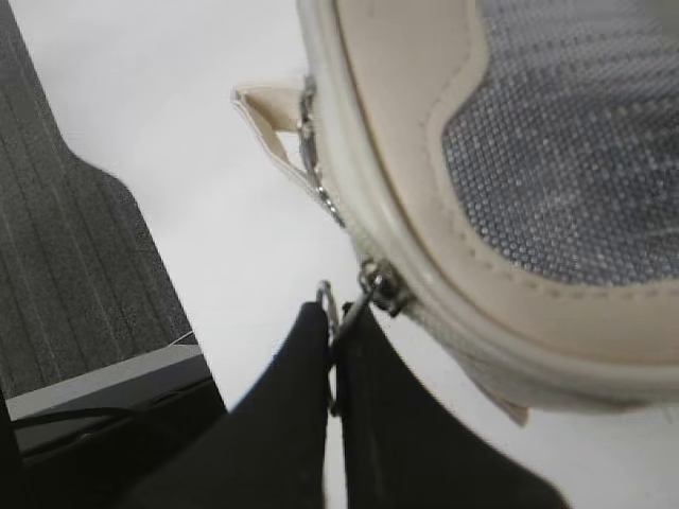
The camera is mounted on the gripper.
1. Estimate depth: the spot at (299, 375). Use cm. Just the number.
8.6
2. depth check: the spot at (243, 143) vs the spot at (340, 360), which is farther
spot at (243, 143)
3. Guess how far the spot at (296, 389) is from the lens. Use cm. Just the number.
8.2
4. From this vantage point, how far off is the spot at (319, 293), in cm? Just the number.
24.2
